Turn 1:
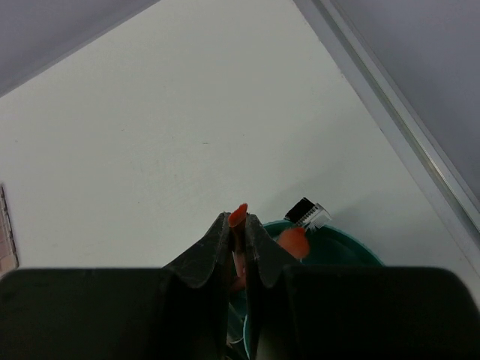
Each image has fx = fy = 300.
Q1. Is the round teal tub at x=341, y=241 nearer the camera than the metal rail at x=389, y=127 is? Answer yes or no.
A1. yes

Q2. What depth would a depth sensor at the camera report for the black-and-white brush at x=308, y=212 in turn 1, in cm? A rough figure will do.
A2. 20 cm

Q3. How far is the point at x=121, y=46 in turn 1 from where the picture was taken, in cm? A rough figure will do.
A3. 42 cm

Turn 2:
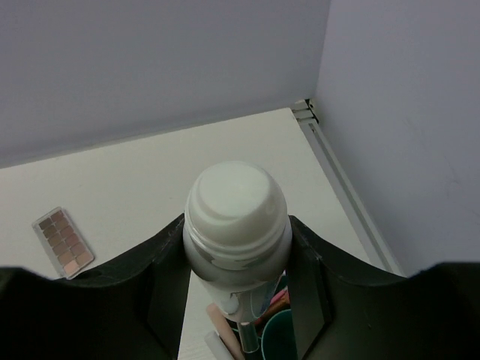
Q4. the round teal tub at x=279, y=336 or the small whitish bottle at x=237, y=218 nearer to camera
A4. the small whitish bottle

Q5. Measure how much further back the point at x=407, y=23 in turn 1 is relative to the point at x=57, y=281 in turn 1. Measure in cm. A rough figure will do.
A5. 26 cm

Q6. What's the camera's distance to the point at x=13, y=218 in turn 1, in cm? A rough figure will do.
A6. 40 cm

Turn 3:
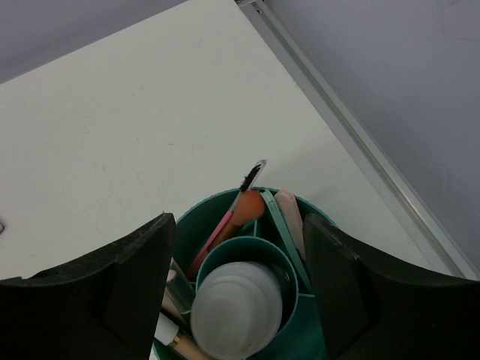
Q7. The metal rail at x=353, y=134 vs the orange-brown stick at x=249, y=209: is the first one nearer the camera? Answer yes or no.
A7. no

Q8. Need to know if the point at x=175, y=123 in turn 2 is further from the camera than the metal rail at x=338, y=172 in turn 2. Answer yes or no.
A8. yes

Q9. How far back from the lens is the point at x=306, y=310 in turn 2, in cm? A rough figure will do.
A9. 9 cm

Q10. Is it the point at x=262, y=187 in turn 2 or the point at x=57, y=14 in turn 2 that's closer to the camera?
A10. the point at x=262, y=187 in turn 2

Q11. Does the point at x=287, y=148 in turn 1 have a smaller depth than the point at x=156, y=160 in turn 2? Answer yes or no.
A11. yes

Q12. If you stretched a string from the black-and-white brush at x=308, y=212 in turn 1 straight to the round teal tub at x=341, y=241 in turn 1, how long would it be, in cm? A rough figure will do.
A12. 4 cm

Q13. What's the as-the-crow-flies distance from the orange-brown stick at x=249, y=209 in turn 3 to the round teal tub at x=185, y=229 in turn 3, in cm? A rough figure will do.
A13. 6 cm

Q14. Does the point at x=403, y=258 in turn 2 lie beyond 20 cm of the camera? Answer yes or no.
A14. yes

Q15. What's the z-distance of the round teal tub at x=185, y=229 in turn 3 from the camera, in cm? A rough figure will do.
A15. 23 cm

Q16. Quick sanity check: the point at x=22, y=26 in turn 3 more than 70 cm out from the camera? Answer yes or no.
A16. no

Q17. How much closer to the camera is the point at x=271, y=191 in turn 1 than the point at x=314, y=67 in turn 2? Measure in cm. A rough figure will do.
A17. 29 cm

